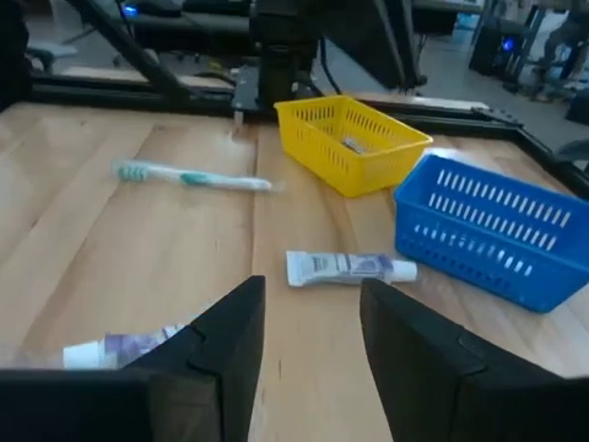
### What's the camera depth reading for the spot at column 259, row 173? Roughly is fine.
436 mm.

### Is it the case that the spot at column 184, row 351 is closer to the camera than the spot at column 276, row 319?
Yes.

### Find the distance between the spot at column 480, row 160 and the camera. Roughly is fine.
534 mm.

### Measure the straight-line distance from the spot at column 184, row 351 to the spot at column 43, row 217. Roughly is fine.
335 mm.

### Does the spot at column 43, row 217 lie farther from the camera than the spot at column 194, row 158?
No.

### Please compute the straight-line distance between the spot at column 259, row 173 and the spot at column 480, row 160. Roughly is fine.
302 mm.

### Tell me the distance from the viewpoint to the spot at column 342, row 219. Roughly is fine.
384 mm.

